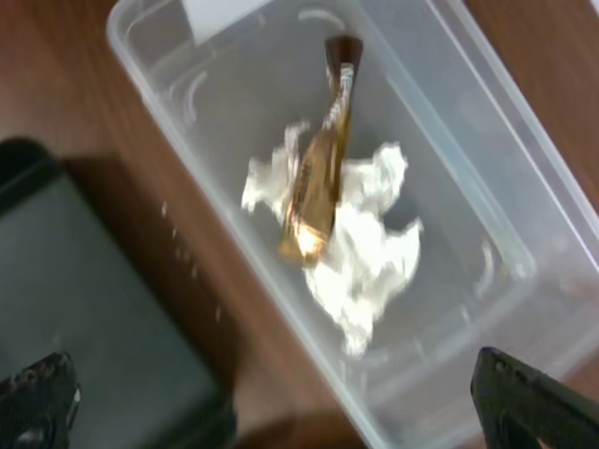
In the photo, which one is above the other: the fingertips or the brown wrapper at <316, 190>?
the brown wrapper at <316, 190>
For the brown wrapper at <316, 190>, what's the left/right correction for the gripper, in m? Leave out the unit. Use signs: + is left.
-0.028
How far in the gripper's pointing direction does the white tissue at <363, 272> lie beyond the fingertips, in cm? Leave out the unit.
19.5
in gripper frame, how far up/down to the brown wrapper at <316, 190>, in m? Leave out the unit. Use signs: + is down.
0.037
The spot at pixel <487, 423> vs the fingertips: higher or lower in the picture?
lower
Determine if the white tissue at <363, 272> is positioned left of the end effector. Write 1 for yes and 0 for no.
0
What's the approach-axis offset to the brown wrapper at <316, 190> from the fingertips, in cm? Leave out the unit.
21.4
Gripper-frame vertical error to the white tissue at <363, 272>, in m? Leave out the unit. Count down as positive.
0.096
